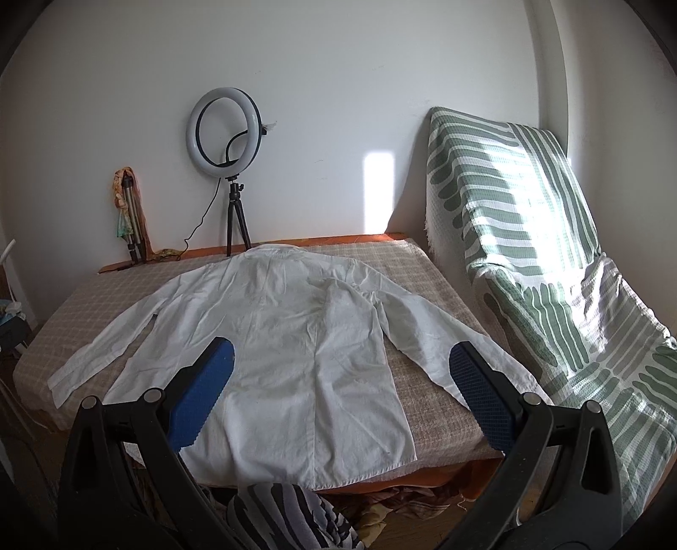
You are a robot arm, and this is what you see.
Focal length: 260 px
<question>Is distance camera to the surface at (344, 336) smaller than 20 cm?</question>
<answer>no</answer>
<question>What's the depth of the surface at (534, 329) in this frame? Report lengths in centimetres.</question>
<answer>35.3</answer>
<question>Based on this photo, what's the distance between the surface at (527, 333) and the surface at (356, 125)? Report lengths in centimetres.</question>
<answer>66.1</answer>
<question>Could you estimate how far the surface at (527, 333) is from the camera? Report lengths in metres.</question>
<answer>0.352</answer>
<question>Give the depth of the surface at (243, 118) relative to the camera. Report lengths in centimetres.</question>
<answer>61.4</answer>
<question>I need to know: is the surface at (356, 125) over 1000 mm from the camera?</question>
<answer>no</answer>
